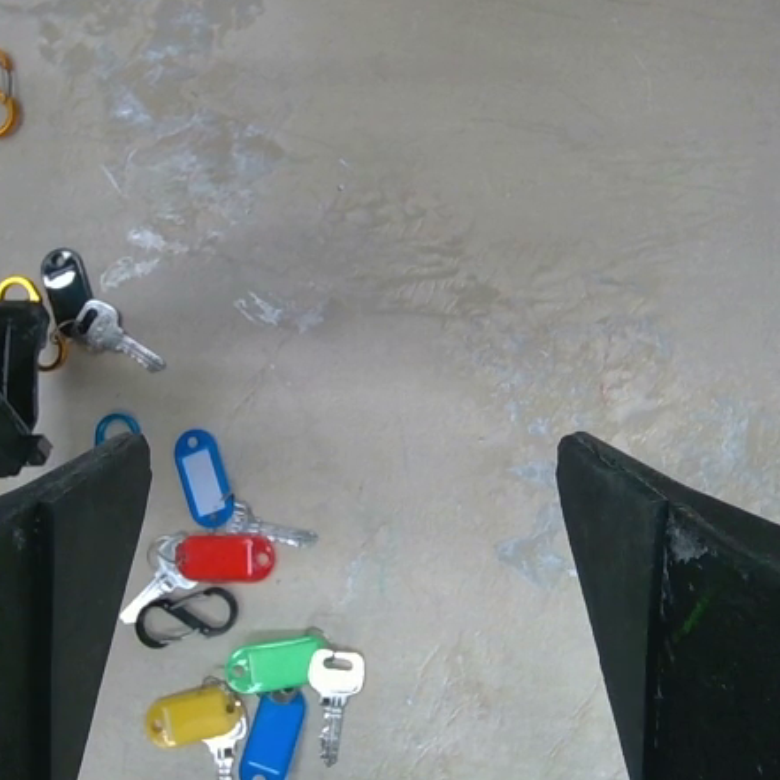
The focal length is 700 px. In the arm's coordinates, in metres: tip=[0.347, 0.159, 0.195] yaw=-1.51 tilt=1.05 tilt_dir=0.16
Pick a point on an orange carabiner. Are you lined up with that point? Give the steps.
Orange carabiner: at (4, 96)
Spot straight below the gripper: (419, 465)
Error right in the image ≈ -0.221 m
Error up in the image ≈ 0.199 m
Image right, in the arm's axes = (cos(yaw), sin(yaw)) = (cos(-1.51), sin(-1.51)) = (0.061, -0.998)
Image up, in the arm's axes = (-sin(yaw), cos(yaw)) = (0.998, 0.061)
Move = error right × image right + error up × image up = -0.221 × (0.061, -0.998) + 0.199 × (0.998, 0.061) = (0.185, 0.233) m
New position = tip + move = (0.347, 0.159) + (0.185, 0.233) = (0.532, 0.392) m
Length of the move = √(0.185² + 0.233²) = 0.298 m
Lined up (within 0.02 m)? 0.298 ≥ 0.02, so no
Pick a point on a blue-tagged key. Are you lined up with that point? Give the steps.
Blue-tagged key: at (200, 471)
Spot straight below the gripper: (419, 465)
Error right in the image ≈ -0.105 m
Error up in the image ≈ -0.003 m
Image right, in the arm's axes = (cos(yaw), sin(yaw)) = (cos(-1.51), sin(-1.51)) = (0.061, -0.998)
Image up, in the arm's axes = (-sin(yaw), cos(yaw)) = (0.998, 0.061)
Move = error right × image right + error up × image up = -0.105 × (0.061, -0.998) + (-0.003) × (0.998, 0.061) = (-0.009, 0.105) m
New position = tip + move = (0.347, 0.159) + (-0.009, 0.105) = (0.338, 0.264) m
Length of the move = √((-0.009)² + 0.105²) = 0.105 m
Lined up (within 0.02 m)? 0.105 ≥ 0.02, so no
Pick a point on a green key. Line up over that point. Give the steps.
Green key: at (260, 667)
Spot straight below the gripper: (419, 465)
Error right in the image ≈ -0.074 m
Error up in the image ≈ -0.092 m
Image right, in the arm's axes = (cos(yaw), sin(yaw)) = (cos(-1.51), sin(-1.51)) = (0.061, -0.998)
Image up, in the arm's axes = (-sin(yaw), cos(yaw)) = (0.998, 0.061)
Move = error right × image right + error up × image up = -0.074 × (0.061, -0.998) + (-0.092) × (0.998, 0.061) = (-0.096, 0.068) m
New position = tip + move = (0.347, 0.159) + (-0.096, 0.068) = (0.251, 0.227) m
Length of the move = √((-0.096)² + 0.068²) = 0.118 m
Already lined up (within 0.02 m)? 0.118 ≥ 0.02, so no
